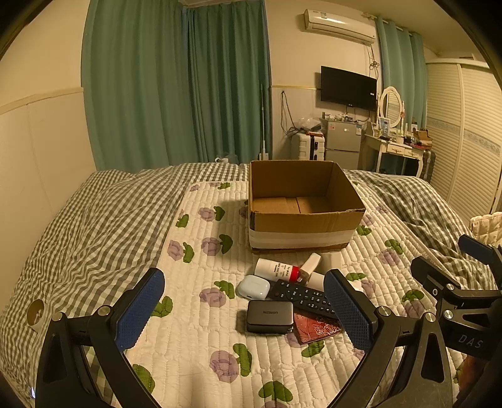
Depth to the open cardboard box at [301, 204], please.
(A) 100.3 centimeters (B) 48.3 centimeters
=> (B) 48.3 centimeters
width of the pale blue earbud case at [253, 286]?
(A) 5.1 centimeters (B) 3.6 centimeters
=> (A) 5.1 centimeters
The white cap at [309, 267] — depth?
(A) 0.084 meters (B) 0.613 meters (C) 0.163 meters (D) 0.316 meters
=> (D) 0.316 meters
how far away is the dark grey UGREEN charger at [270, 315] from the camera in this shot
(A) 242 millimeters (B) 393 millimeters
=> (A) 242 millimeters
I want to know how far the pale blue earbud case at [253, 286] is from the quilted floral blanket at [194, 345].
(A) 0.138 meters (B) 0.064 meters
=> (A) 0.138 meters
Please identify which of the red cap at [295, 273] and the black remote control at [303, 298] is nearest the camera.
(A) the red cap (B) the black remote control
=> (B) the black remote control
